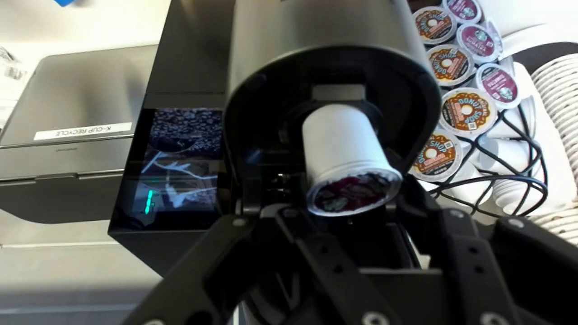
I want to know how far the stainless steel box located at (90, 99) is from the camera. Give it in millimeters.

Close to 428 millimeters.

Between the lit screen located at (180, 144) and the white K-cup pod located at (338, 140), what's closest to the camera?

Closer: the white K-cup pod

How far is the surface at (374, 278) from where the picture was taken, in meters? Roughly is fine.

Roughly 0.09 meters.

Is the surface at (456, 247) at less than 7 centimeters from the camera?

No

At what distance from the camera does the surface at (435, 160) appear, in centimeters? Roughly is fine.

Close to 31 centimeters.

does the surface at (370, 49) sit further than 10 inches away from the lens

No

